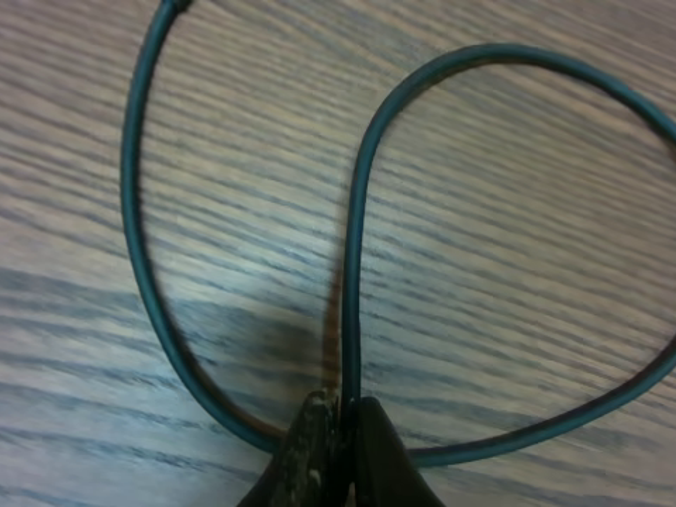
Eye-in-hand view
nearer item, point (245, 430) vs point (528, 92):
point (245, 430)
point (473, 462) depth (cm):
11.6
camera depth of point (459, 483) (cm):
11.4
